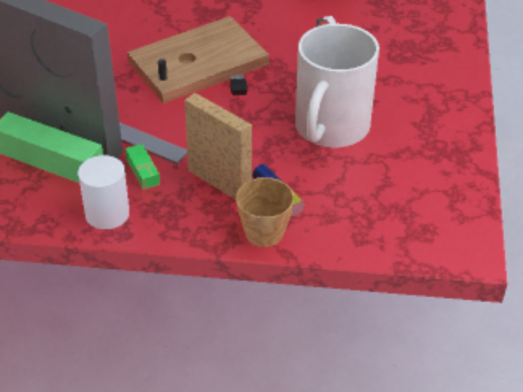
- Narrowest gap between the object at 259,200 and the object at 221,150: 20 mm
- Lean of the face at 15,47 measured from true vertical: 0 degrees
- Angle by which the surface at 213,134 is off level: 90 degrees
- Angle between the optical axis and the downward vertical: 46 degrees
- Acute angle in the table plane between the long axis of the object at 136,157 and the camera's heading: 25 degrees
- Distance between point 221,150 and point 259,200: 60 mm
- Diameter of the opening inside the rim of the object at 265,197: 51 mm
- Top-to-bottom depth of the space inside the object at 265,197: 44 mm
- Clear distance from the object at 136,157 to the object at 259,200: 102 mm
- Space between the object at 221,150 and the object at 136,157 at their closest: 34 mm
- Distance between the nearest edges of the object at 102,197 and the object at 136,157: 25 mm
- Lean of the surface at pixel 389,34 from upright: 90 degrees
